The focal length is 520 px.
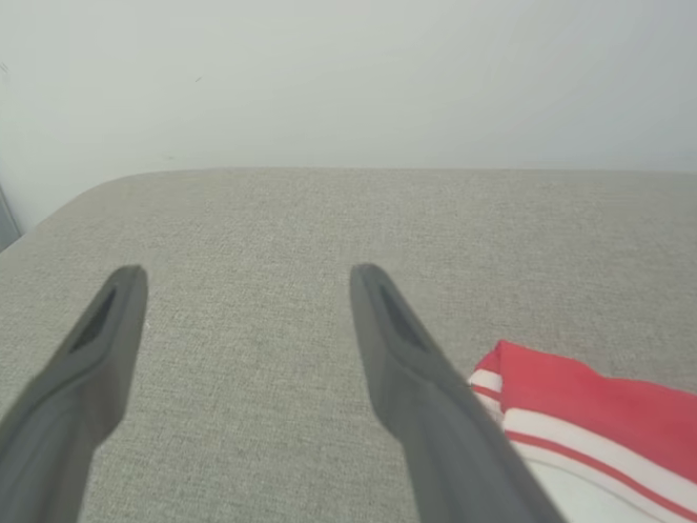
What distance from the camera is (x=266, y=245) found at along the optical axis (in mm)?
364

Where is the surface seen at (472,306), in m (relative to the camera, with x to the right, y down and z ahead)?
(0.068, 0.025, 0.299)

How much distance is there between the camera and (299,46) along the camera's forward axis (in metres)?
0.61

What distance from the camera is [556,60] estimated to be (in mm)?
589

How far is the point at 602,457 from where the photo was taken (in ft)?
0.68

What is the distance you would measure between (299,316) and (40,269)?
22.0 centimetres

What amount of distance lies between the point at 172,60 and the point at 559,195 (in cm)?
50.3

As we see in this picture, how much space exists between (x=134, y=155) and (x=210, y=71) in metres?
0.19

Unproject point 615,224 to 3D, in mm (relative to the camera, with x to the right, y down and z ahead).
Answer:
(176, -25, 368)

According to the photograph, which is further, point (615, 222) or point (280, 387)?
point (615, 222)

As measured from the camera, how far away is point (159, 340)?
28.4 centimetres

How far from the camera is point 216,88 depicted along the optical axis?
25.97 inches

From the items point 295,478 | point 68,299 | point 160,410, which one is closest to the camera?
point 295,478

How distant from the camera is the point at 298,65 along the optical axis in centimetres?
62.7

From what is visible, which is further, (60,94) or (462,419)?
(60,94)

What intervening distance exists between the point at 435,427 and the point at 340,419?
0.574 ft

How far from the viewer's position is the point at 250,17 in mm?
602

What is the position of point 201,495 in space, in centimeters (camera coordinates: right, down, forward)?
(-6.1, 9.8, 21.0)

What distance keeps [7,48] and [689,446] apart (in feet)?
2.82

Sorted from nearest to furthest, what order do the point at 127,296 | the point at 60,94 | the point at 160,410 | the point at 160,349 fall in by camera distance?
the point at 127,296 < the point at 160,410 < the point at 160,349 < the point at 60,94

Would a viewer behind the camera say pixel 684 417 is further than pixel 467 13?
No

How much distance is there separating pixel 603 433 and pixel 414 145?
1.641 feet

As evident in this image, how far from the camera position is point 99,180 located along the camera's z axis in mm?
774
